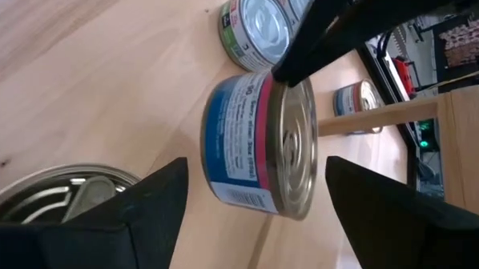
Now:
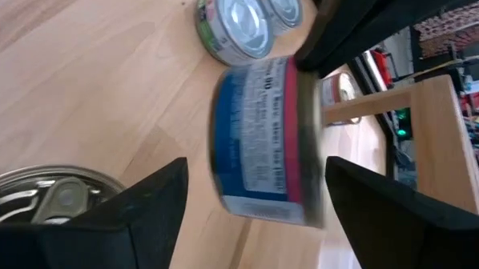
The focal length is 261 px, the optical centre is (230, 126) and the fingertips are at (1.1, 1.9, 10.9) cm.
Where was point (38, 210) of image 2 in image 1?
[70, 207]
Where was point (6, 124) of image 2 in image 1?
[42, 124]
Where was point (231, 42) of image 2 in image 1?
[253, 48]
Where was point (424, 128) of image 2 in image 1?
[451, 139]
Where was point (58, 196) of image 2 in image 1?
[88, 194]
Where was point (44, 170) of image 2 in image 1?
[77, 169]
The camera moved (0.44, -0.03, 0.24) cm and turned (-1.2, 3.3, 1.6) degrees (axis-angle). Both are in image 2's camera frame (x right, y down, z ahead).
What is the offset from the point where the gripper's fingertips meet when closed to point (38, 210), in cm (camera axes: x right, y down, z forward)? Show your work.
Match in image 1: (70, 207)
Lens distortion: small
Without the rotation = (70, 207) rotated by (1.2, -3.3, -1.6) degrees = (52, 209)
Disparity in x = 52 − 38 = 14 px
Pixels from centre = 52 − 230 = -178 px
Depth = (focal length × move right − pixels from centre × move ahead) ÷ disparity = (261 × 0.44 − (-178) × 0.24) ÷ 14 = (114.84 − (-42.72)) ÷ 14 = 157.56 ÷ 14 = 11.3 cm
Right of the camera ≈ -8.5 cm
Down from the camera ≈ 3.7 cm
Offset = (right, down, depth) − fingertips = (-8.5, 3.7, 11.3) − (1.1, 1.9, 10.9) = (-9.6, 1.8, 0.4) cm
Would closing now pinch that exact spot? no
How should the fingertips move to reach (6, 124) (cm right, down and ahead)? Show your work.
Match in image 1: (42, 124)
Lens distortion: small
Without the rotation = (42, 124) rotated by (1.2, -3.3, -1.6) degrees = (18, 124)
Disparity in x = 18 − 6 = 12 px
Pixels from centre = 18 − 230 = -212 px
Depth = (focal length × move right − pixels from centre × move ahead) ÷ disparity = (261 × 0.44 − (-212) × 0.24) ÷ 12 = (114.84 − (-50.88)) ÷ 12 = 165.72 ÷ 12 = 13.8 cm
Right of the camera ≈ -12.0 cm
Down from the camera ≈ -0.1 cm
Offset = (right, down, depth) − fingertips = (-12.0, -0.1, 13.8) − (1.1, 1.9, 10.9) = (-13.1, -2.0, 2.9) cm
Would closing now pinch that exact spot? no
